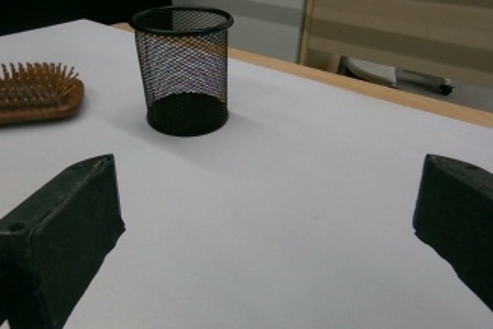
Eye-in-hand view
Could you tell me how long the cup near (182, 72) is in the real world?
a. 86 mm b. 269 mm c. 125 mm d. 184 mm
c
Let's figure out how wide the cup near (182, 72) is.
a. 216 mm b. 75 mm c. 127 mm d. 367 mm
b
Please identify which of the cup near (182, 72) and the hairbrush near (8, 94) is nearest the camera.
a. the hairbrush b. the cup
b
